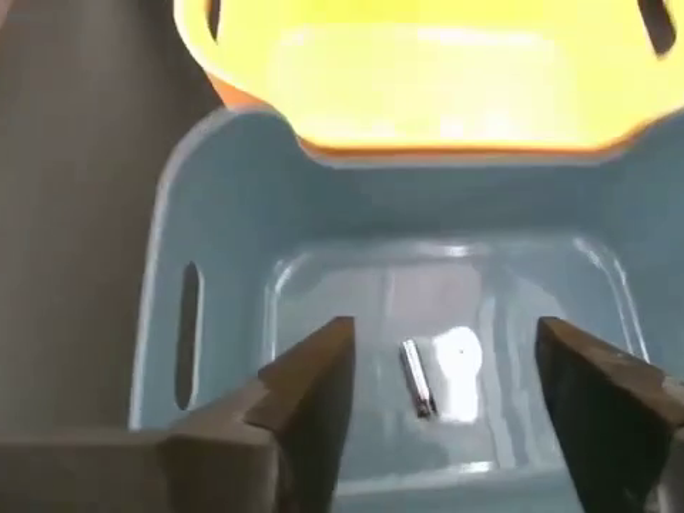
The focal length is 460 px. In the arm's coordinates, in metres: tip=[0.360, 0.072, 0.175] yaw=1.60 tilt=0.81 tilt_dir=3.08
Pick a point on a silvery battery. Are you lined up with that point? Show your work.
Silvery battery: at (416, 378)
Spot straight below the gripper: (390, 421)
Gap right in the picture ≈ 0.015 m
Gap up in the picture ≈ 0.024 m
Picture right, in the arm's axes = (cos(yaw), sin(yaw)) = (cos(1.60), sin(1.60)) = (-0.029, 1.000)
Picture up, in the arm's axes = (-sin(yaw), cos(yaw)) = (-1.000, -0.029)
Move = gap right * picture right + gap up * picture up = 0.015 * (-0.029, 1.000) + 0.024 * (-1.000, -0.029) = (-0.024, 0.014) m
Target = tip + move = (0.360, 0.072) + (-0.024, 0.014) = (0.336, 0.086) m
Distance to move = sqrt((-0.024)^2 + 0.014^2) = 0.028 m
Lined up (within 0.02 m)? 0.028 >= 0.02, so no
